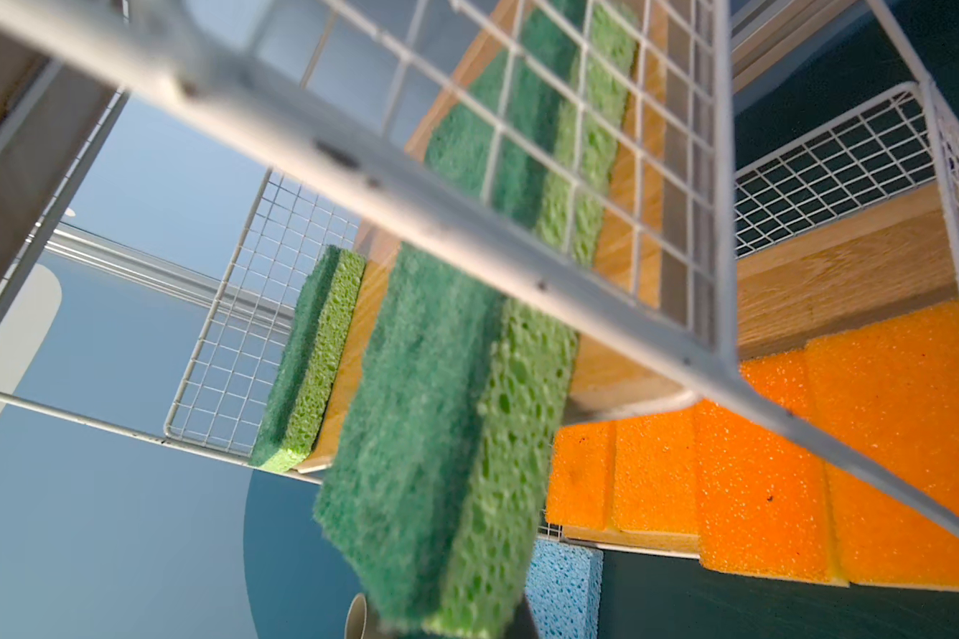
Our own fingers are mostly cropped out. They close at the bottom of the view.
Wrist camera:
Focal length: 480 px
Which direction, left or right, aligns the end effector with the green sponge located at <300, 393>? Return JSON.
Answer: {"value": "left"}
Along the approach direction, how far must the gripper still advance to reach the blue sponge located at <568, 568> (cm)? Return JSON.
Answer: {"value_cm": 21.6}
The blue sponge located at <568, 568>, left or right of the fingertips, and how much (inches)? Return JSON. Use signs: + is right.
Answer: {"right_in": 2.6}
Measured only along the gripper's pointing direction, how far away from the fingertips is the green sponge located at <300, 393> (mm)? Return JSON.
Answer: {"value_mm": 154}
